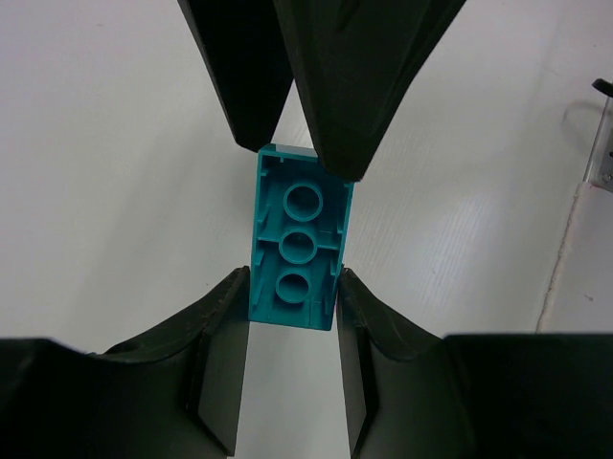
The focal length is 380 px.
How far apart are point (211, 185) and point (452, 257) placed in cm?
25.8

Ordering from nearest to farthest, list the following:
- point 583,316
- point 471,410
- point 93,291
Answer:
point 471,410 < point 93,291 < point 583,316

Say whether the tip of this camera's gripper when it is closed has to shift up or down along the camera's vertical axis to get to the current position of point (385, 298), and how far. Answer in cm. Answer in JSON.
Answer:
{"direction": "down", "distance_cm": 5.0}

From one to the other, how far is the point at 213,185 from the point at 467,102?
0.292 meters

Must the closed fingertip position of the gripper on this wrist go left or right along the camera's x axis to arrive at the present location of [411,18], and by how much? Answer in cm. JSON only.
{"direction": "right", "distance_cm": 3.0}

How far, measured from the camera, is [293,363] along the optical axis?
36.0 centimetres

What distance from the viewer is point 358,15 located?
3.22 inches

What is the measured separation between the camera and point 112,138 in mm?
376

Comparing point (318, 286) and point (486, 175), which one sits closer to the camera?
point (318, 286)

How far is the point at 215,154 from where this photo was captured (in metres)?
0.383

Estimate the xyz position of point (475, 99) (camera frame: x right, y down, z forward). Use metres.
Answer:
(0.184, -0.145, 0.416)

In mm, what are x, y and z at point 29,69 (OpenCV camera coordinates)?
(-287, -164, 379)

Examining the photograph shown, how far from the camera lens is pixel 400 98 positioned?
95 mm

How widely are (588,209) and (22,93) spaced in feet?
1.979

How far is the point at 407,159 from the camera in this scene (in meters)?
0.399

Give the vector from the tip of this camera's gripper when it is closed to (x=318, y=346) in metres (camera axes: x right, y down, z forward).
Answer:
(0.015, 0.095, 0.215)

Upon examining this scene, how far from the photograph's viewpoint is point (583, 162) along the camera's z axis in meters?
0.416

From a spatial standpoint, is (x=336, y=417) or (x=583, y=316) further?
(x=583, y=316)

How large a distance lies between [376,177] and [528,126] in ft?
0.610

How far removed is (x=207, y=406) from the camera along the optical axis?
0.270 feet

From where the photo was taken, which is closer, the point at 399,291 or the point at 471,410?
the point at 471,410

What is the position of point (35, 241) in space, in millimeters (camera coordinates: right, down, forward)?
(-263, 11, 356)

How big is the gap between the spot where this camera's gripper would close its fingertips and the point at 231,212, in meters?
0.240

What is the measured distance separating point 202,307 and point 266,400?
0.288 metres

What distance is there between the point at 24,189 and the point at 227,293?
360mm

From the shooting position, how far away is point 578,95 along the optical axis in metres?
0.428

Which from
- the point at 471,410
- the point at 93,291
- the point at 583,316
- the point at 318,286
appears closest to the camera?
the point at 471,410
